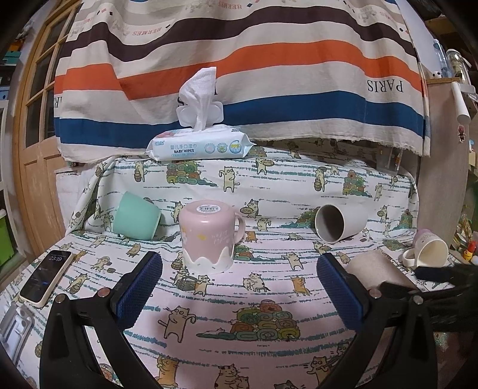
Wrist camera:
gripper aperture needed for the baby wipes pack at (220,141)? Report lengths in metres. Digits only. 0.058
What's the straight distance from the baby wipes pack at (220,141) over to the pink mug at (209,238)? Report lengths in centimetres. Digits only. 19.7
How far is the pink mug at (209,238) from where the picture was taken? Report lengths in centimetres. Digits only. 23.9
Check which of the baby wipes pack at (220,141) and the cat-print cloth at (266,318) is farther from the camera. baby wipes pack
